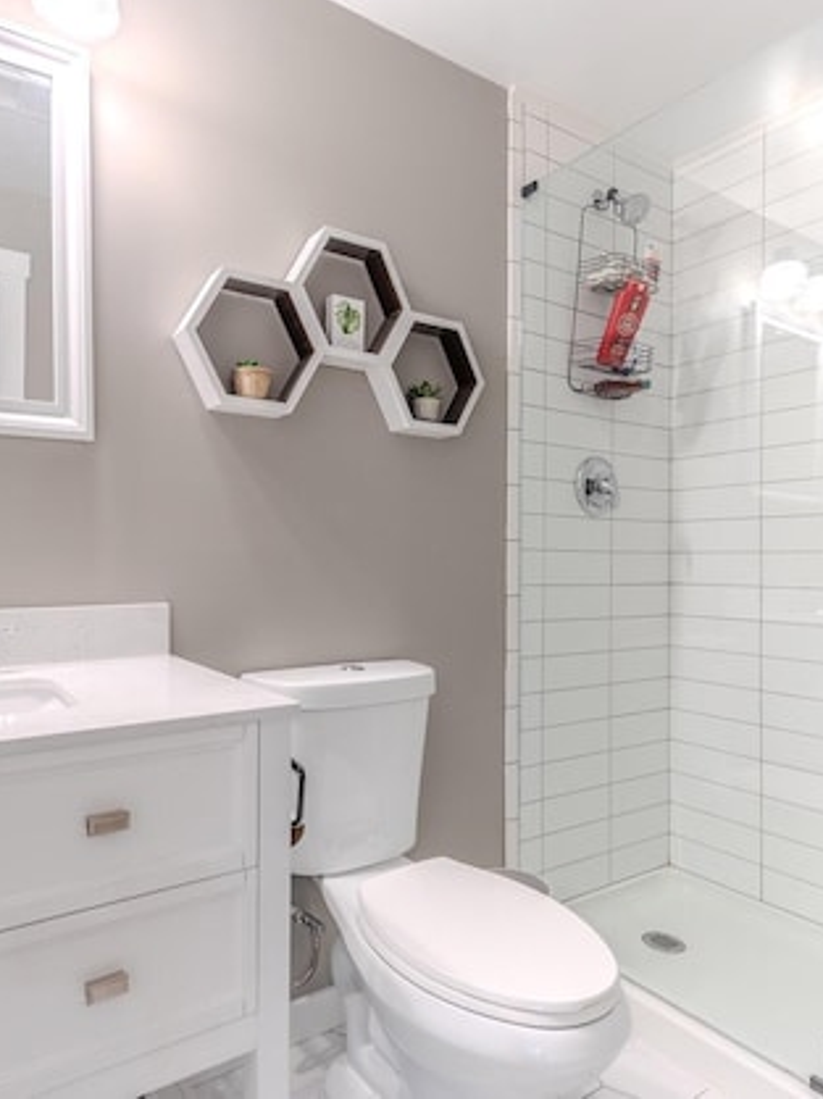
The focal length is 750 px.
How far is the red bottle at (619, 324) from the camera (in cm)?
203.3
